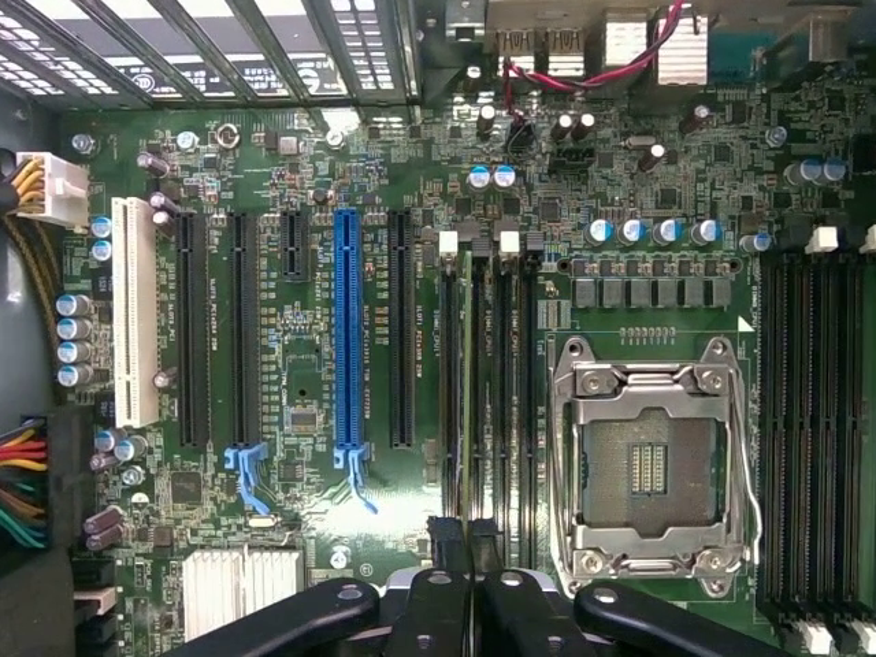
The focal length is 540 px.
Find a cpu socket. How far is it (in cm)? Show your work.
Pixel: (649, 461)
Edge pixels: (654, 363), (656, 577)
Apparent size = √((656 − 654)² + (577 − 363)²) = 214 px
Actual size ≈ 8.4 cm
Depth = focal length × actual size / apparent size = 540 × 8.4 / 214 = 21.2 cm
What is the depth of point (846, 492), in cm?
21.0
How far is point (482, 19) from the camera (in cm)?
18.3
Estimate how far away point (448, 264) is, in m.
0.202
